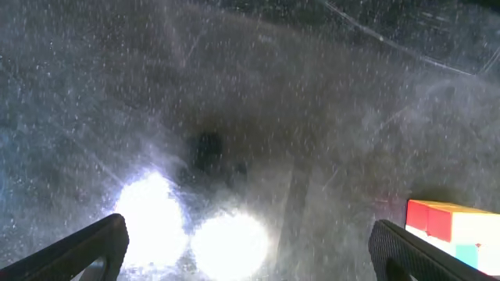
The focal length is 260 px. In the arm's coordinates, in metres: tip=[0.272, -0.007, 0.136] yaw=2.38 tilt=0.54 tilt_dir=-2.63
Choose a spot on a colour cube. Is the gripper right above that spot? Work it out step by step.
Colour cube: pixel (458, 226)
Going straight down, the gripper lands at: (225, 180)
Offset right in the picture ≈ 0.186 m
Offset up in the picture ≈ -0.031 m
Picture right, in the arm's axes = (cos(yaw), sin(yaw)) = (cos(2.38), sin(2.38)) = (-0.724, 0.690)
Picture up, in the arm's axes = (-sin(yaw), cos(yaw)) = (-0.690, -0.724)
Move = offset right * picture right + offset up * picture up = 0.186 * (-0.724, 0.690) + (-0.031) * (-0.690, -0.724) = (-0.113, 0.151) m
New position = tip + move = (0.272, -0.007) + (-0.113, 0.151) = (0.159, 0.144) m
Length of the move = sqrt((-0.113)^2 + 0.151^2) = 0.189 m
Lined up (within 0.02 m)? 0.189 >= 0.02, so no
